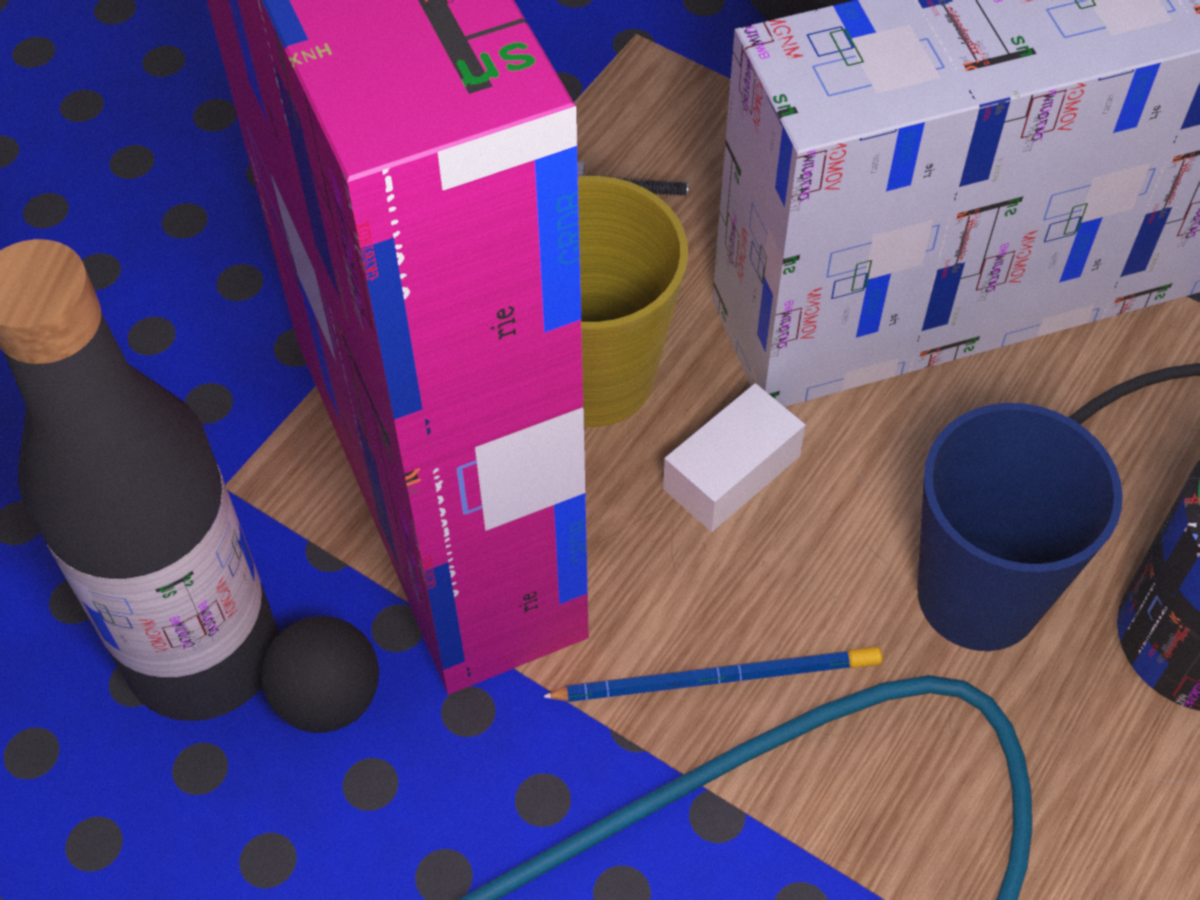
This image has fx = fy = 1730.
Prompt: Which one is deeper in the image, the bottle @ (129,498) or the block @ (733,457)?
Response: The block.

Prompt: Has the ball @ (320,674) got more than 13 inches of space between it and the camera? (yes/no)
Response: Yes.

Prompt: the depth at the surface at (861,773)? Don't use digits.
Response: Twenty-five inches.

